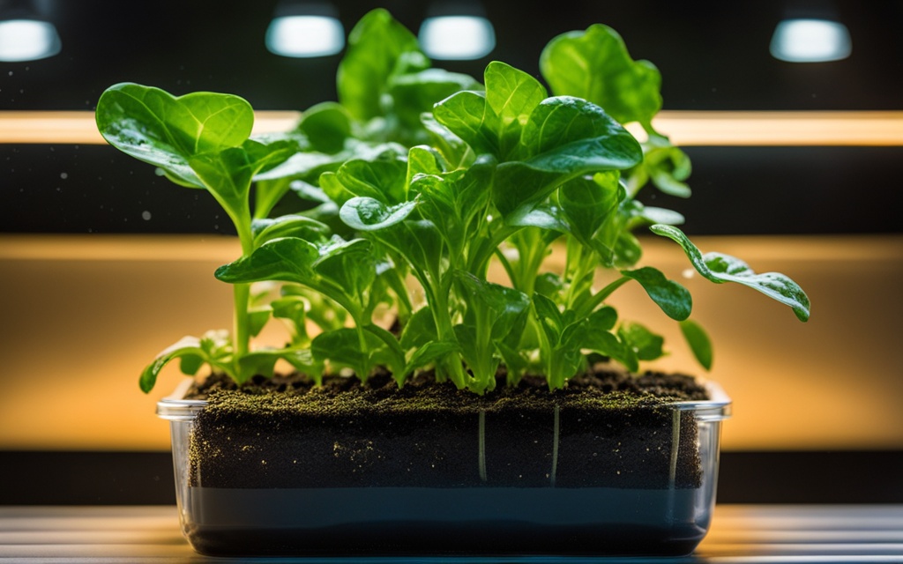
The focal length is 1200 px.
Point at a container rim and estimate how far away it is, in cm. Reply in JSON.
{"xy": [698, 405], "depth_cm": 37.2}
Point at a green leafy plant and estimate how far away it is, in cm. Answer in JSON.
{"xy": [438, 216], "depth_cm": 35.6}
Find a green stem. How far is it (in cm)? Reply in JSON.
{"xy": [242, 293], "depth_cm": 40.5}
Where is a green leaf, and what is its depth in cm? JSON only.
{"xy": [740, 273], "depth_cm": 37.3}
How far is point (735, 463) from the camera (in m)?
0.48
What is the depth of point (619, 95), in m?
0.41
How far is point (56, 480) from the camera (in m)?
0.46
